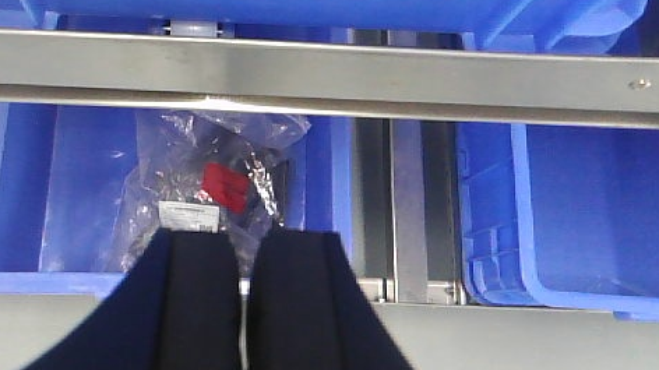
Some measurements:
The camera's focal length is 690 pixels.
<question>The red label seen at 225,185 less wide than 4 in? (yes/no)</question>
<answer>yes</answer>
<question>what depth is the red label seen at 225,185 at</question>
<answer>about 0.784 m</answer>
